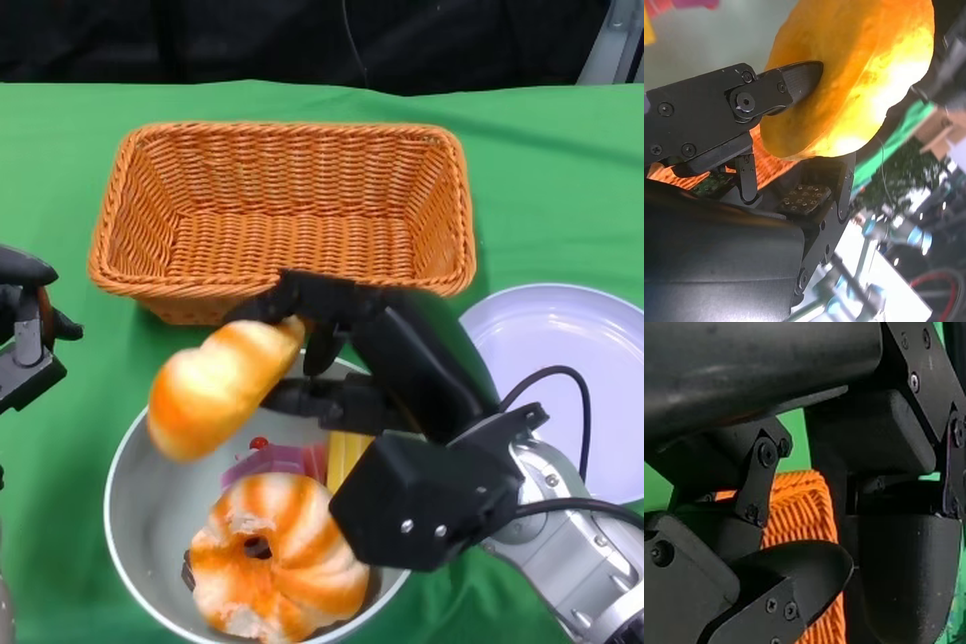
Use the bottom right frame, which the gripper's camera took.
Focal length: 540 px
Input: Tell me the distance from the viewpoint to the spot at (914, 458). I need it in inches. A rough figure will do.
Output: ~5 in
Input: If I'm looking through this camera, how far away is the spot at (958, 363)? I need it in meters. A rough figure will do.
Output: ~1.15 m
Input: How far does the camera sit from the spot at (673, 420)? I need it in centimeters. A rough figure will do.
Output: ~7 cm
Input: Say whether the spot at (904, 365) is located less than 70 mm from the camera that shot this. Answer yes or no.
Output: no
